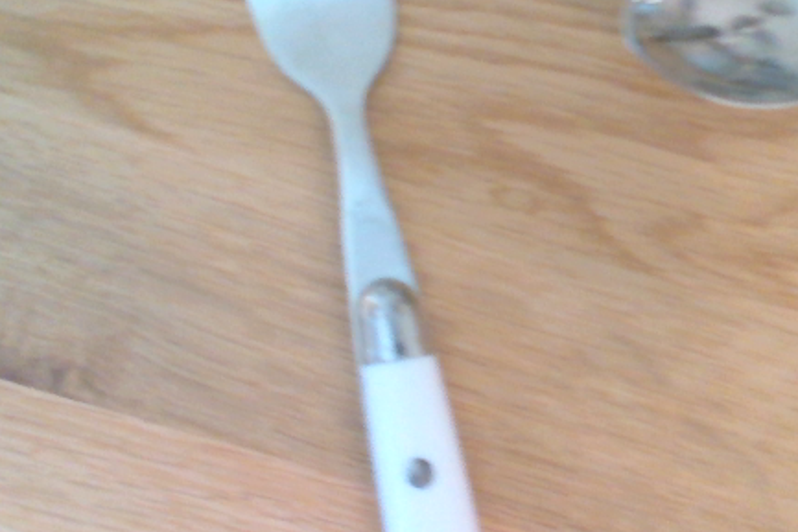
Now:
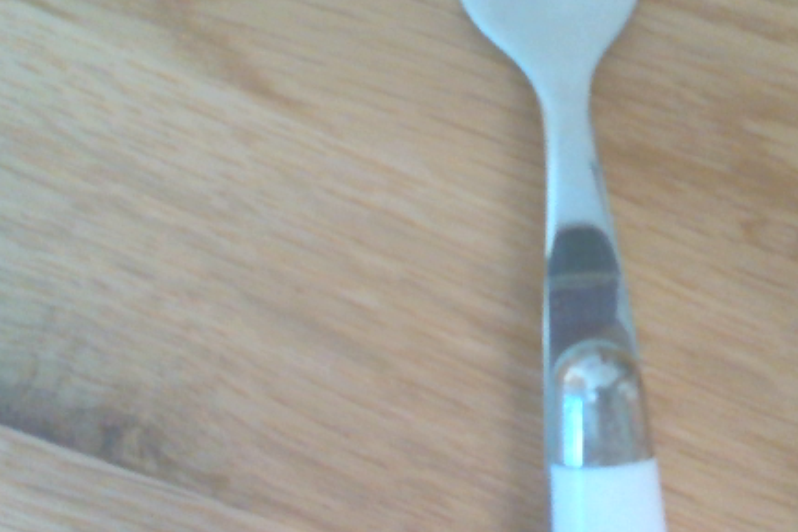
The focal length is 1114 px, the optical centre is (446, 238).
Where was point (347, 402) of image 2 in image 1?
[220, 340]
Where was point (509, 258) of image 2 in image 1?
[326, 230]
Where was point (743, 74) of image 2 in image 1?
[480, 87]
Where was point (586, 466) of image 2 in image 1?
[383, 363]
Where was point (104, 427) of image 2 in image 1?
[52, 370]
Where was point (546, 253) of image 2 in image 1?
[343, 220]
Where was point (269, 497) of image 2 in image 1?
[171, 411]
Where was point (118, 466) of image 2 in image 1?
[64, 397]
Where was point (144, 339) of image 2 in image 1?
[75, 308]
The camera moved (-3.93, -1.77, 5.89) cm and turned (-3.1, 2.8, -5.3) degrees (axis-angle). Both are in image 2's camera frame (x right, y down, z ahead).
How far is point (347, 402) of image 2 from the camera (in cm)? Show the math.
Match in image 1: (220, 340)
Lens distortion: small
Corrected for the turn = (220, 340) rotated by (3.1, -2.8, 5.3) degrees = (158, 256)
Disparity in x = 158 - 347 = -189 px
Pixels from centre = 158 - 446 = -288 px
Depth = (focal length · move right - pixels from centre · move ahead) / disparity = (1114 · (-3.93) - (-288) · 5.89) / (-189) = (-4378.02 - (-1696.32)) / (-189) = -2681.7 / (-189) = 14.2 cm
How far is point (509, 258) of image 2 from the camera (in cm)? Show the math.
Match in image 1: (326, 230)
Lens distortion: small
Corrected for the turn = (326, 230) rotated by (3.1, -2.8, 5.3) degrees = (274, 156)
Disparity in x = 274 - 509 = -235 px
Pixels from centre = 274 - 446 = -172 px
Depth = (focal length · move right - pixels from centre · move ahead) / disparity = (1114 · (-3.93) - (-172) · 5.89) / (-235) = (-4378.02 - (-1013.08)) / (-235) = -3364.94 / (-235) = 14.3 cm
